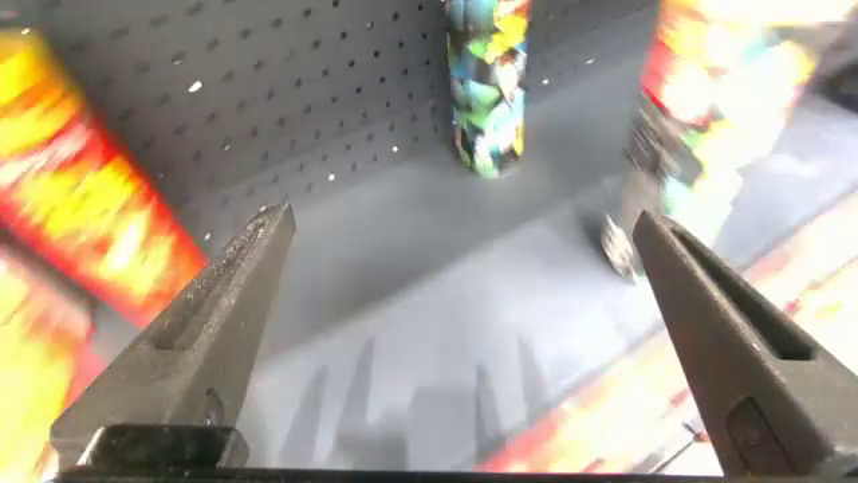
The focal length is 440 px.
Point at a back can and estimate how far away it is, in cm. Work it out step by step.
Pixel: (484, 81)
Endpoints: (451, 89), (523, 89)
Size in the image = 523 - 451 = 72 px
Actual size ~ 6.3 cm
Distance from the camera = focal length * actual size / size in the image = 440 * 6.3 / 72 = 38.5 cm
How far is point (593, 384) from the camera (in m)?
0.286
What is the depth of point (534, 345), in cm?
30.6
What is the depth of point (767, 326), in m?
0.085
